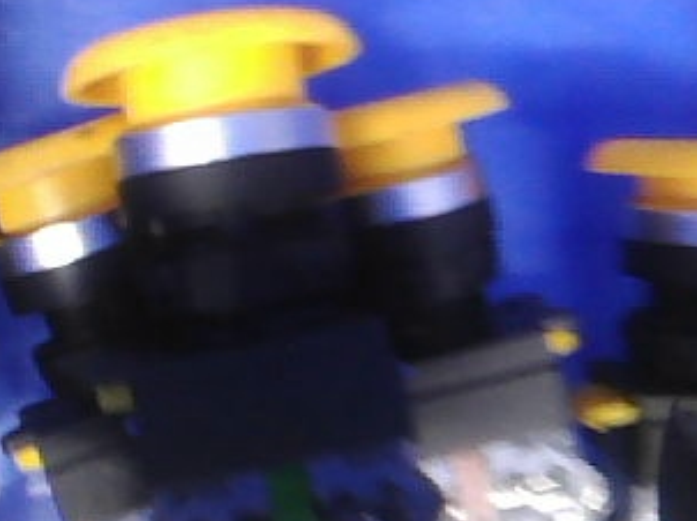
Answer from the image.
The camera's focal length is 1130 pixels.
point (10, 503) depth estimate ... 7 in
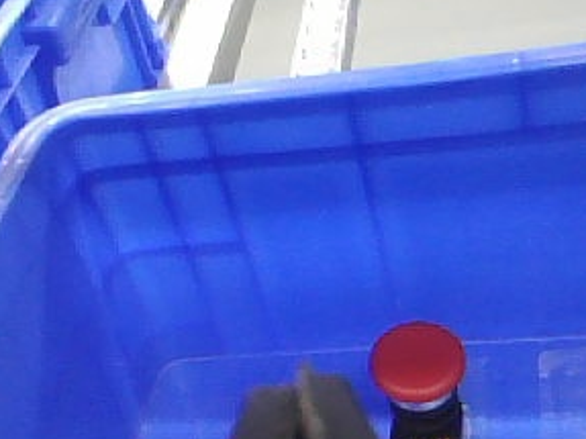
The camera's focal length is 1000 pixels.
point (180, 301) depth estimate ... 20 in
